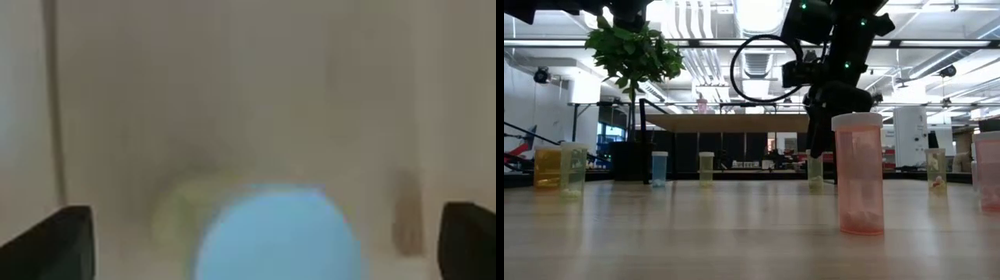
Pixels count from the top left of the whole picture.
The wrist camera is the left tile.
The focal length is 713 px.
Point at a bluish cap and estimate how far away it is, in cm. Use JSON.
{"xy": [276, 272], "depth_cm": 10.4}
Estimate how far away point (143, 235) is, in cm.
16.0
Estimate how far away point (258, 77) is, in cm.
16.6
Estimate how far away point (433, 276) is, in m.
0.176
